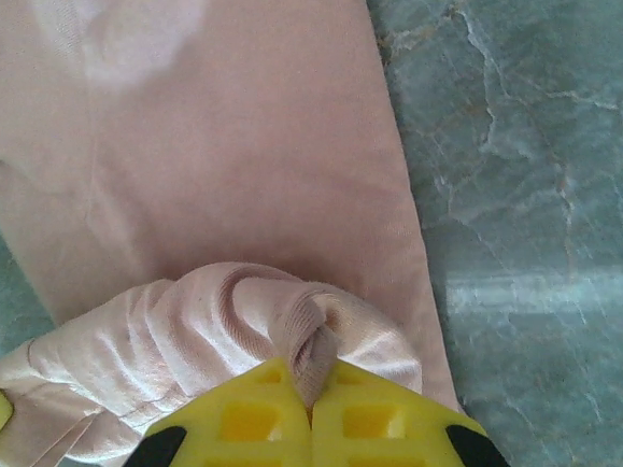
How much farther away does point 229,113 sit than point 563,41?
1.4 in.

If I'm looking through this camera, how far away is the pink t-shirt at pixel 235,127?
5.6 in.

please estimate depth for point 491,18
4.3 in.

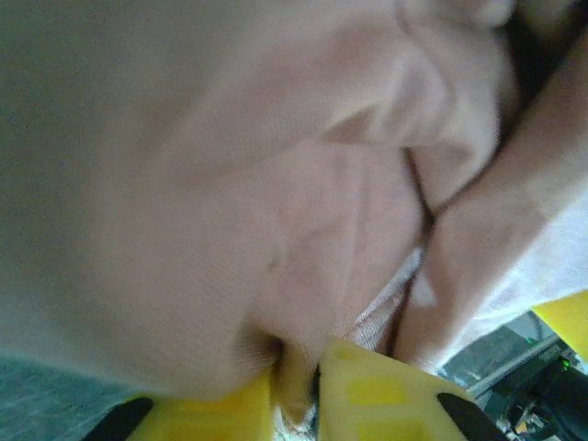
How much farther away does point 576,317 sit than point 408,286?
0.9 in.

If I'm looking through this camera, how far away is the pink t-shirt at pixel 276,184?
3.0 in.

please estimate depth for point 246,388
2.7 in.

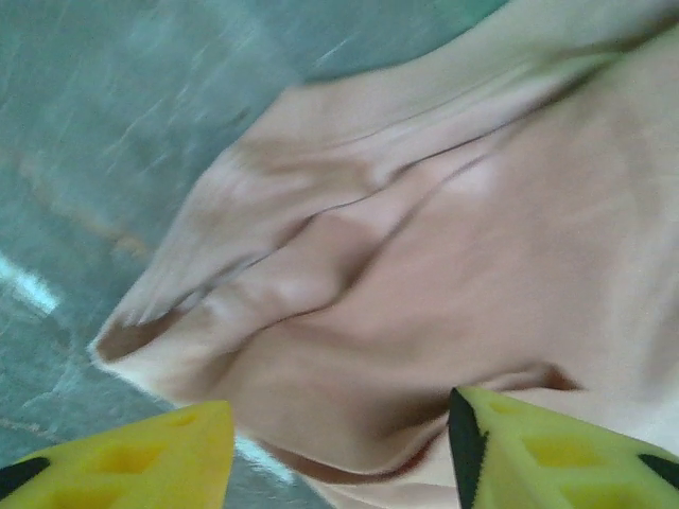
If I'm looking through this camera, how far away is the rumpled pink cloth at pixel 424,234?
6.7 in.

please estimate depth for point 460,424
3.3 in.

